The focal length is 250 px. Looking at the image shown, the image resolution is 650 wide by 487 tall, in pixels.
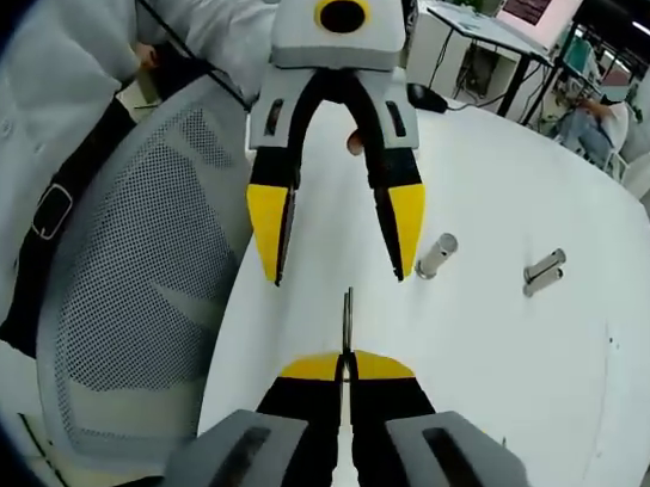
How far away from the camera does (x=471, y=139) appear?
14.46 inches

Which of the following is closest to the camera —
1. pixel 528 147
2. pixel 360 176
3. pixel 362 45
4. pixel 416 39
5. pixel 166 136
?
pixel 362 45

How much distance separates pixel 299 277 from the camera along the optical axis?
10.23 inches

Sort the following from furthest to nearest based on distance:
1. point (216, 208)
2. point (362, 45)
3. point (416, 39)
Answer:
point (416, 39) > point (216, 208) > point (362, 45)

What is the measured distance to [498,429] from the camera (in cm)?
16.8

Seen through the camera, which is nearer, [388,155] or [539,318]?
[388,155]

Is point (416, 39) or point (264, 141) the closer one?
point (264, 141)

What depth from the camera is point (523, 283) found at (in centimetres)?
24.5

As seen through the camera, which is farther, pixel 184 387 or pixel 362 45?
pixel 184 387

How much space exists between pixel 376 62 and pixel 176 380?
33.1cm

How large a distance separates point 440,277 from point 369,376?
0.199 metres

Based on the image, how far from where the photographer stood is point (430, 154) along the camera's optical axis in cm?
34.4

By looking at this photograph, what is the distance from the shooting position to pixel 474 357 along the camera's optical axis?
212 mm

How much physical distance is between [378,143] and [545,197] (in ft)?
1.303

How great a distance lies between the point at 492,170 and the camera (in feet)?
1.093

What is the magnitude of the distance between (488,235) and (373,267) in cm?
16.3

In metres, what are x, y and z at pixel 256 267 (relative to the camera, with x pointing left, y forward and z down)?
(0.074, 0.265, 0.026)

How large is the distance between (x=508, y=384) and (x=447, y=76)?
2012 mm

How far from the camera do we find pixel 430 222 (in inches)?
11.32

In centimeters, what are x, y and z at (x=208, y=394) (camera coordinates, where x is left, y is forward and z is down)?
(11.9, 20.2, 15.1)

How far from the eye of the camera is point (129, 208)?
0.603 feet

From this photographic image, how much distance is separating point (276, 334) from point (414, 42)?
2061 millimetres

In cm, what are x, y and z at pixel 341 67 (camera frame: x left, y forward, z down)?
(-0.9, 12.8, -10.8)
